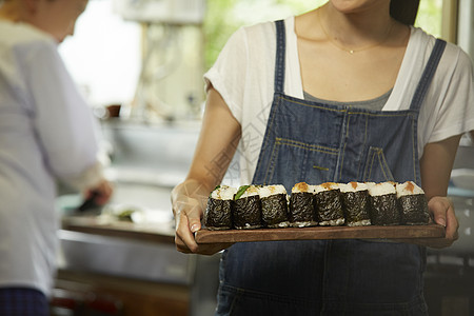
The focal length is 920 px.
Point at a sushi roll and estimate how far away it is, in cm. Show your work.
Position in the image: (301, 206)
Edge pixels: (300, 182), (302, 226)
Size in the image = √((302 - 300)² + (226 - 182)²) = 44 px
True size ≈ 8.3 cm
Distance from the camera = focal length × true size / size in the image = 920 × 8.3 / 44 = 173.5 cm
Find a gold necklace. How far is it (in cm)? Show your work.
Position in the image: (349, 50)
Edge pixels: (324, 35), (383, 42)
Size in the image = √((383 - 324)² + (42 - 35)²) = 59 px
True size ≈ 11.7 cm
Distance from the camera = focal length × true size / size in the image = 920 × 11.7 / 59 = 182.4 cm
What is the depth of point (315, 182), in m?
1.791
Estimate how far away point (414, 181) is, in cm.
173.0
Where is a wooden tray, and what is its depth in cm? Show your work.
Position in the image: (321, 233)
Edge pixels: (195, 237), (443, 231)
Size in the image = √((443 - 195)² + (237 - 231)²) = 248 px
True size ≈ 43.9 cm
Distance from the camera = focal length × true size / size in the image = 920 × 43.9 / 248 = 162.9 cm
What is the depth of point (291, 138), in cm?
181.4
